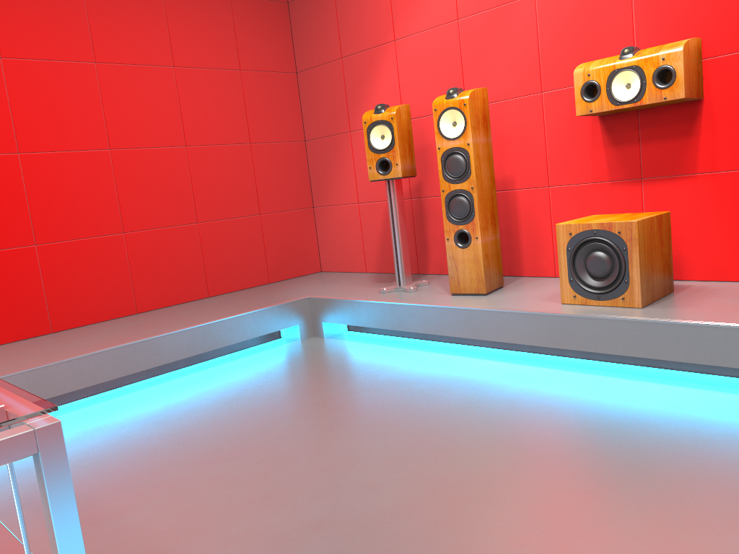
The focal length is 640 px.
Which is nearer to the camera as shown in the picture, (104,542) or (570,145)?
(104,542)

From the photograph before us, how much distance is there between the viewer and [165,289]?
4064mm

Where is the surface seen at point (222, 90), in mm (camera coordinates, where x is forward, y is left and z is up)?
(4317, 991, 1259)

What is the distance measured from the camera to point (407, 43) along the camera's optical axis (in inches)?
157

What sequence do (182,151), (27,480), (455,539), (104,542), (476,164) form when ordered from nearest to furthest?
(455,539) → (104,542) → (27,480) → (476,164) → (182,151)

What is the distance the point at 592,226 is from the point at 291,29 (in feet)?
9.87

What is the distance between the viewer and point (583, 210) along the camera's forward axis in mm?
3355

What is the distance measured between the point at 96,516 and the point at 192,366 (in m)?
1.64

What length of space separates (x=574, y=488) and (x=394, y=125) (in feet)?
7.50

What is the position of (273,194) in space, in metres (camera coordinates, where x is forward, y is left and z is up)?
(4.63, 0.70, 0.60)

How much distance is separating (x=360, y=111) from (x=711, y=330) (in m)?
2.79

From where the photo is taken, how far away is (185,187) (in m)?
4.15

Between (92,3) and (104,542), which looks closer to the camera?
(104,542)

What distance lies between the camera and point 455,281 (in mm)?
3329

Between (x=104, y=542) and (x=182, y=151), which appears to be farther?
(x=182, y=151)

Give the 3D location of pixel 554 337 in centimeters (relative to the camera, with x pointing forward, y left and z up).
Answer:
(271, -78, -26)

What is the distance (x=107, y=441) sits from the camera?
2500 millimetres

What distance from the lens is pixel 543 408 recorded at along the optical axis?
91.4 inches

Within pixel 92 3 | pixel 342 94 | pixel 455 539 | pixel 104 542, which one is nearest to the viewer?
pixel 455 539

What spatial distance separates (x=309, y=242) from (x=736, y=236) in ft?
9.54

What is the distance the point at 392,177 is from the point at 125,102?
170 cm

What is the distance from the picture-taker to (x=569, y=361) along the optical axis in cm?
283

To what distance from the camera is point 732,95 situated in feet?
9.11
